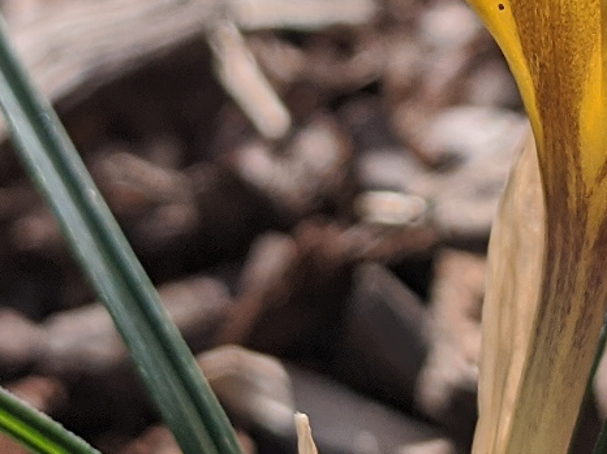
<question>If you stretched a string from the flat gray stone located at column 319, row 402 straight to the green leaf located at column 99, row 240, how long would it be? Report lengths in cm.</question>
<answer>5.9</answer>
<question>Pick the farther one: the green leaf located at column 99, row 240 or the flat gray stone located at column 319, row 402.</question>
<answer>flat gray stone</answer>
